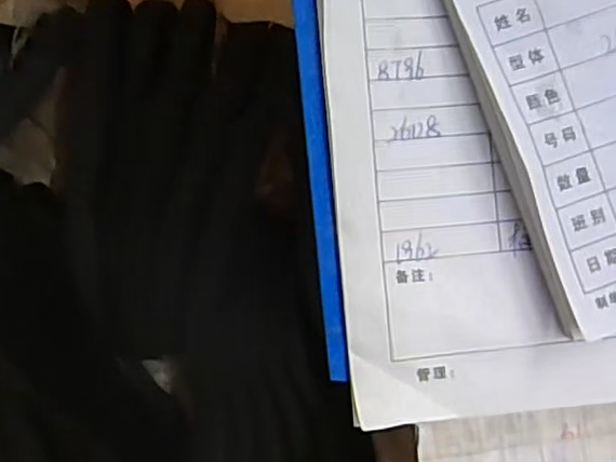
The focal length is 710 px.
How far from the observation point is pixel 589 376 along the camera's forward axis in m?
0.217

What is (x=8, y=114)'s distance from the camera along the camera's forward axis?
0.544 metres

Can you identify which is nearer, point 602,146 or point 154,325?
point 602,146

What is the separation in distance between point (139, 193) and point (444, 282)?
0.329 m

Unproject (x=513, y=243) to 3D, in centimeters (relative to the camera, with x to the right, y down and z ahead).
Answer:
(6.4, 0.4, 21.7)

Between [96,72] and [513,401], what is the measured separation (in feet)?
1.333

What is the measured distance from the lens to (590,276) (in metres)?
0.204

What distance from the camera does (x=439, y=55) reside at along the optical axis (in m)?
0.216

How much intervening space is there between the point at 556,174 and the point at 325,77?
2.90 inches

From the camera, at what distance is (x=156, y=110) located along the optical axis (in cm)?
51.7

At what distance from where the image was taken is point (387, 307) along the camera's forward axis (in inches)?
8.38

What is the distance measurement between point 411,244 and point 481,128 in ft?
0.138

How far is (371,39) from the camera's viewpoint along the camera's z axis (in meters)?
0.214

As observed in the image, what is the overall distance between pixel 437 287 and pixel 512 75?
0.221 ft

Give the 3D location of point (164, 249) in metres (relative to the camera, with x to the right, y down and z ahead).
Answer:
(-0.100, 0.013, 0.505)

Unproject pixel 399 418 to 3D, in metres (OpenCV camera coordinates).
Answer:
(0.028, 0.056, 0.212)

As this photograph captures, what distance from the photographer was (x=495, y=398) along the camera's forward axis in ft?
0.711

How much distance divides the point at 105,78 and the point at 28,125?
0.348 ft

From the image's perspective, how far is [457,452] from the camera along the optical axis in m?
0.216
